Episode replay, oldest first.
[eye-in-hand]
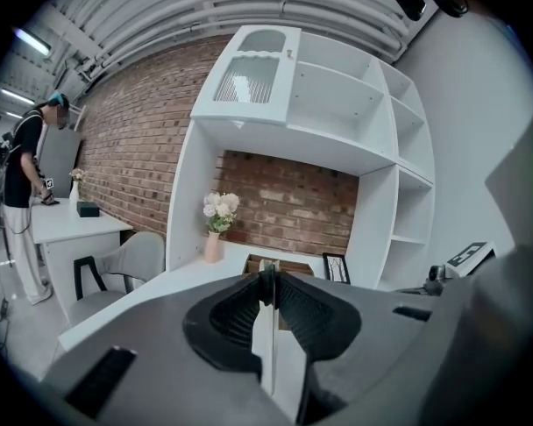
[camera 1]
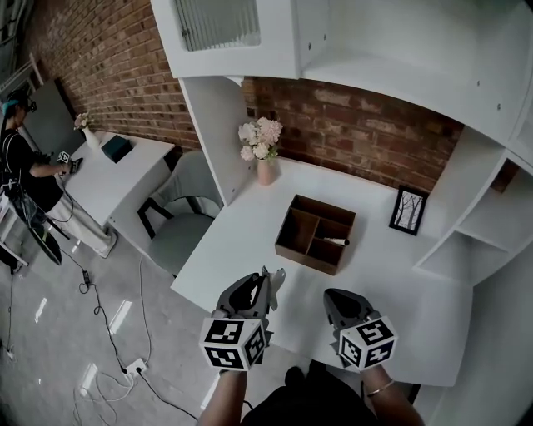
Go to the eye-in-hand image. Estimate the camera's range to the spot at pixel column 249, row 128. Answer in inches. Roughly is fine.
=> About 14 inches
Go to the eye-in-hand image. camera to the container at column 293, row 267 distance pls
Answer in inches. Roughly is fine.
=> About 15 inches
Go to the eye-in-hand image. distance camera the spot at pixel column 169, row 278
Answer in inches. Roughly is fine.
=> About 13 inches
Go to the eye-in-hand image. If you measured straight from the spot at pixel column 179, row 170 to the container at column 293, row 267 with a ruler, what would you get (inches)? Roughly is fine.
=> About 18 inches
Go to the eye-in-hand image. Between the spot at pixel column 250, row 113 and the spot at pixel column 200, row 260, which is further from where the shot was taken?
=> The spot at pixel column 200, row 260
